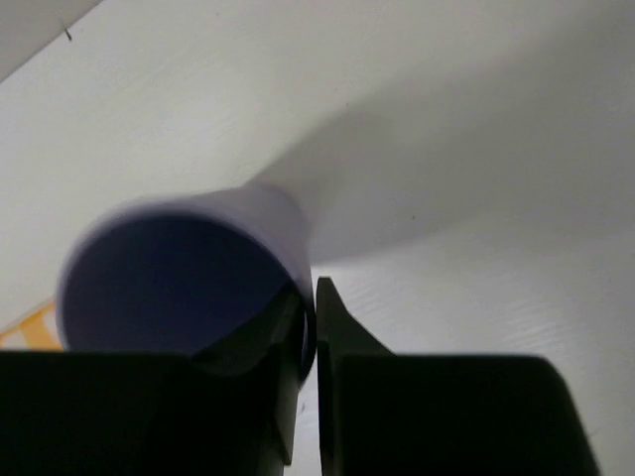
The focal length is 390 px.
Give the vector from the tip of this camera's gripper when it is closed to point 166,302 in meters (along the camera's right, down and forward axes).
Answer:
(-0.064, 0.010, 0.019)

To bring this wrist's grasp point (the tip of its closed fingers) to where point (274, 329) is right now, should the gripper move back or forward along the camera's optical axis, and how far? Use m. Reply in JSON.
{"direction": "back", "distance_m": 0.057}

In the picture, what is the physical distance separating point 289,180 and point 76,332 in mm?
144

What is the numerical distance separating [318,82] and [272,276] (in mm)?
115

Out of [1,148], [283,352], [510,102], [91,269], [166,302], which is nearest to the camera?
[283,352]

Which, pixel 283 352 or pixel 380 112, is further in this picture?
pixel 380 112

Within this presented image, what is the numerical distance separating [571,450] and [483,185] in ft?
0.678

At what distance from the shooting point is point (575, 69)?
0.648ft

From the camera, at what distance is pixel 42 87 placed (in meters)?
0.266

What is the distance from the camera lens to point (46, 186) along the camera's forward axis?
11.09 inches

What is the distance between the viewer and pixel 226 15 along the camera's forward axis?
0.753 feet

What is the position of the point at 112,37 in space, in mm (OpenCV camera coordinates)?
(-138, -128, 248)

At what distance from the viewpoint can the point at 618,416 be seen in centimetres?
22.8

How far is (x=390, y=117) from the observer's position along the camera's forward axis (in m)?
0.222

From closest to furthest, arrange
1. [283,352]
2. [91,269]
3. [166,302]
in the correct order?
[283,352]
[91,269]
[166,302]

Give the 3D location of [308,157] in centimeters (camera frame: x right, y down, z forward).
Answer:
(-1.1, -4.7, 23.6)

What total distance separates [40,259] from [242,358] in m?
0.302

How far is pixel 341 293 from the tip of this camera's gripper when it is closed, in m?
0.102

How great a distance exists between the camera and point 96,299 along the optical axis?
0.138 meters

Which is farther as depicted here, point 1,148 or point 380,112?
point 1,148

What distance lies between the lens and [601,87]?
0.197 metres

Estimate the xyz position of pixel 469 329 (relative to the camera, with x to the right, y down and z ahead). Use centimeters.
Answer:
(8.7, 5.7, 23.6)

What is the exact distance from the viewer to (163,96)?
24.8 centimetres

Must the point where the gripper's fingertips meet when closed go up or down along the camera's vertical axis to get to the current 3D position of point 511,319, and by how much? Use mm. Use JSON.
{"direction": "down", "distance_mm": 31}

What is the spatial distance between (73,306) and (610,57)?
262 millimetres

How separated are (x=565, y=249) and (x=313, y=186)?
0.486 ft
